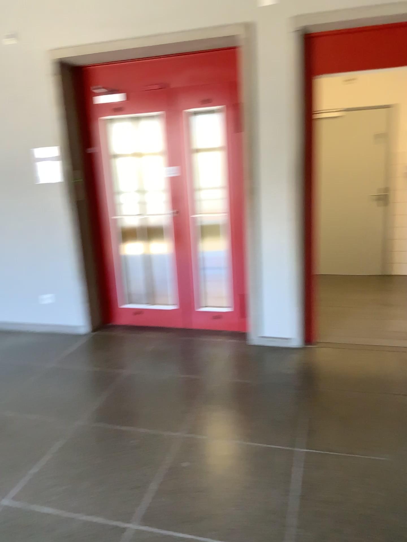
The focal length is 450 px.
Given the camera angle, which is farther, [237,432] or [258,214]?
[258,214]

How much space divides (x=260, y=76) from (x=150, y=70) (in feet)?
3.34

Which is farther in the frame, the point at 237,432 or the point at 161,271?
the point at 161,271

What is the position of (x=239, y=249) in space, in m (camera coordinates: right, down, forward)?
(0.32, -0.13, 3.92)

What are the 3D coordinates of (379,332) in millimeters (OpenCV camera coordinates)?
(1526, 582, 3896)

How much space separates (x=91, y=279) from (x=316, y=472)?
2.78 meters

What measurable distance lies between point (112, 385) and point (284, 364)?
50.2 inches

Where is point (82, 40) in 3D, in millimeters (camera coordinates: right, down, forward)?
(-964, -1810, 3631)

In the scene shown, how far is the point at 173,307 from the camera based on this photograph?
4.26 m

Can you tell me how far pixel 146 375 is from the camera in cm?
336

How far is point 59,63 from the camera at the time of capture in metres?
3.73

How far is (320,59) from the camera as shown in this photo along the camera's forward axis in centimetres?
328

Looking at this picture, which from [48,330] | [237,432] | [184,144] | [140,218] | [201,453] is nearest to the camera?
[201,453]

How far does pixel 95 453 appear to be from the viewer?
2.45 m

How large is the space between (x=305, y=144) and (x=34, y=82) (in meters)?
2.36

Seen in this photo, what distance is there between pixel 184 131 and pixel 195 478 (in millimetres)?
2708

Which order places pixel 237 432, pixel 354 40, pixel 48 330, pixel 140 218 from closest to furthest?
pixel 237 432
pixel 354 40
pixel 140 218
pixel 48 330

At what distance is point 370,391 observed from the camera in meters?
2.94

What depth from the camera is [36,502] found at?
214cm

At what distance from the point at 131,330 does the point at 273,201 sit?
1.86m

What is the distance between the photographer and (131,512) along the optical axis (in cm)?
204

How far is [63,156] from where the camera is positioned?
12.8ft

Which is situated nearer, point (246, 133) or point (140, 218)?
point (246, 133)
